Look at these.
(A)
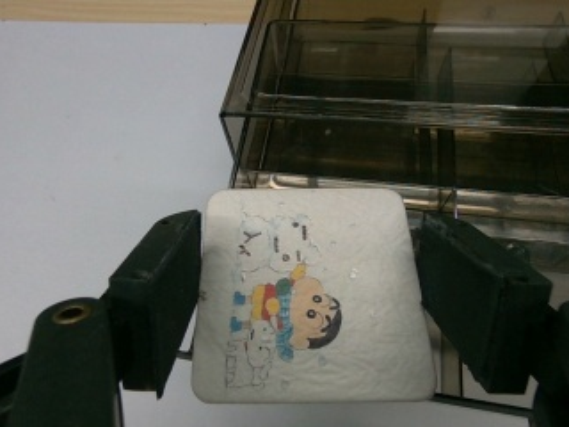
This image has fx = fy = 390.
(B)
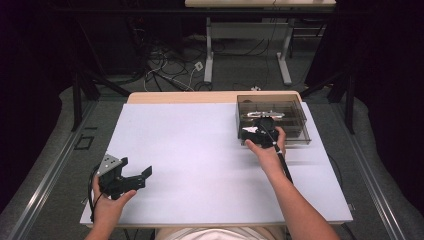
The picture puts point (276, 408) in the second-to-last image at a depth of 18.1 cm.
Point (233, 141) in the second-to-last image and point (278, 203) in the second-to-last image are 5.3 cm apart.
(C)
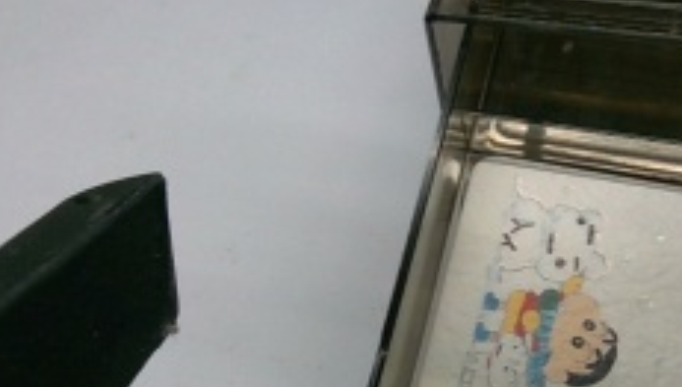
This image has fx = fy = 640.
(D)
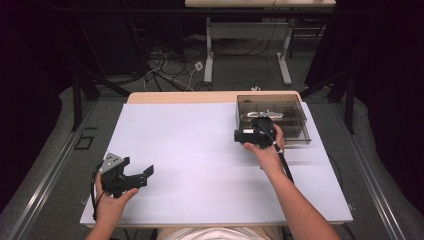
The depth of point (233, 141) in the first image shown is 14.1 cm.
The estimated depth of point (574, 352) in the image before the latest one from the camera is 12.0 cm.
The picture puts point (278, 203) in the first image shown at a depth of 9.6 cm.
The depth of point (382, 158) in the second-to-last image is 24.1 cm.
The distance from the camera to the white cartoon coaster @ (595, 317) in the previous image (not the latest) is 12.2 cm.
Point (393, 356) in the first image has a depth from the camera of 8.3 cm.
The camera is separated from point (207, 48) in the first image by 31.0 cm.
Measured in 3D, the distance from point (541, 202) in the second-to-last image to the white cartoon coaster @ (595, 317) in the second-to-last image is 2.6 cm.
